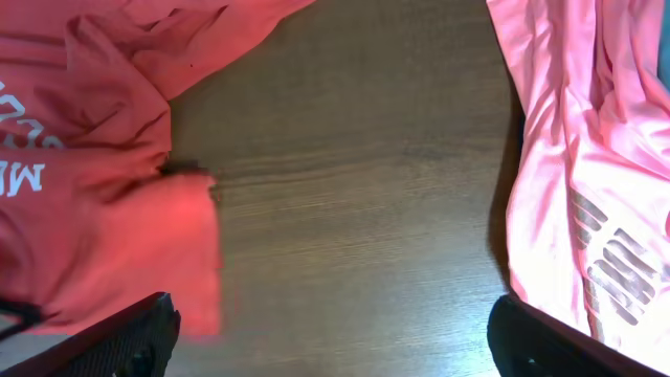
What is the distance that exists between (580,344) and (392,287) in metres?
0.288

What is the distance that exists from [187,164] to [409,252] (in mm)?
247

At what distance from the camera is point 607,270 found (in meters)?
0.297

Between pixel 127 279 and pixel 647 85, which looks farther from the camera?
pixel 127 279

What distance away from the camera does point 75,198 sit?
342 mm

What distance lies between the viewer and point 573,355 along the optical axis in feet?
0.210

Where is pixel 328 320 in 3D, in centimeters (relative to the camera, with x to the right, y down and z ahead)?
(-0.4, 13.5, 34.4)

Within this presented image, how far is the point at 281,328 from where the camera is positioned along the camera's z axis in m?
0.344

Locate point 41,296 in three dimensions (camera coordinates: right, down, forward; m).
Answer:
(-0.302, 0.114, 0.349)

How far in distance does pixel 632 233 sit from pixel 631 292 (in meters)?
0.052

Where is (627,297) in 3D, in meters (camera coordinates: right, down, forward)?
(0.260, 0.097, 0.296)

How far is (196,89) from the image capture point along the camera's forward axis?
357mm

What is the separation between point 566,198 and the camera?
0.311 metres

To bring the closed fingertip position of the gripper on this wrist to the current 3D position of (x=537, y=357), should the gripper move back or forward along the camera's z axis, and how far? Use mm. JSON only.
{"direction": "back", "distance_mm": 20}

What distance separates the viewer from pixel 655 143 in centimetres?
29.6

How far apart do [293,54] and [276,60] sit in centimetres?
1.8

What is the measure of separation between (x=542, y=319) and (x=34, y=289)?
456mm

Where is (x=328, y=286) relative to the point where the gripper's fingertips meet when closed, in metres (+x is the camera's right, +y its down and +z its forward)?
(-0.004, 0.066, 0.250)

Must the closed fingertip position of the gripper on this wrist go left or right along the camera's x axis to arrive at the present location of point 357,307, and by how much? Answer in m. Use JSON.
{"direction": "right", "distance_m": 0.026}

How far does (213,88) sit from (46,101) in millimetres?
173

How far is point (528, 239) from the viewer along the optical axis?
0.317 meters

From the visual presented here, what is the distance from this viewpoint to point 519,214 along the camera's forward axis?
32.2 cm

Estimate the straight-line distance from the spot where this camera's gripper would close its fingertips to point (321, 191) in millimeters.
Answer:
257
